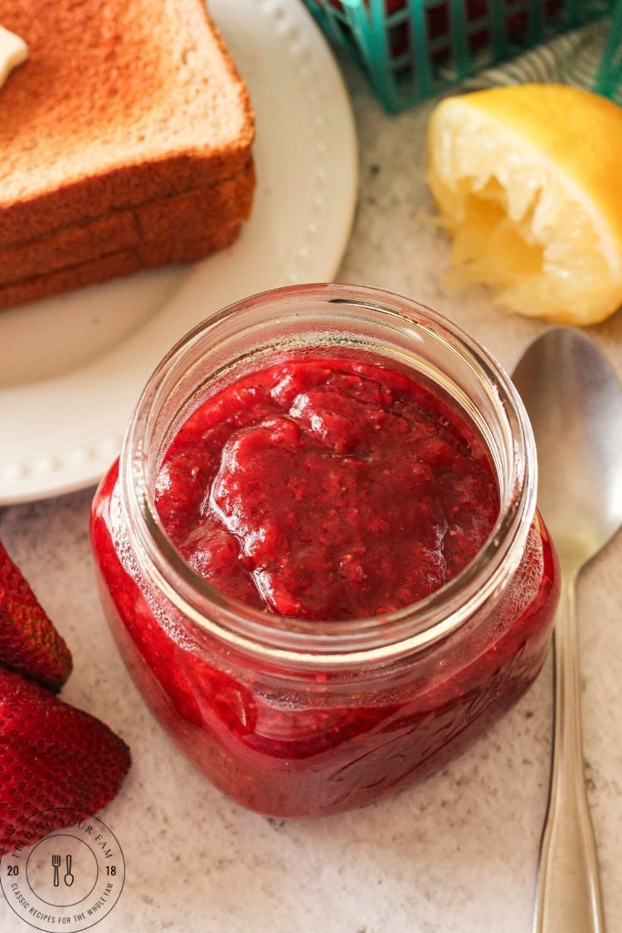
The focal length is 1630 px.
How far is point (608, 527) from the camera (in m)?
0.393
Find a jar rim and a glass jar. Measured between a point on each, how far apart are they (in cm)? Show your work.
Jar rim: pixel (357, 629), depth ≈ 28.9 cm
Glass jar: pixel (300, 669), depth ≈ 29.9 cm
Gap in the image plane ≈ 1.3 cm
Depth gap = 29.9 - 28.9 = 1.0 cm
Straight-line distance = √(gap in the image plane² + depth gap²) = √(1.3² + 1.0²) = 1.6 cm
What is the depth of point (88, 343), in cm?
42.0
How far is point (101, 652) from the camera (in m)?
0.388
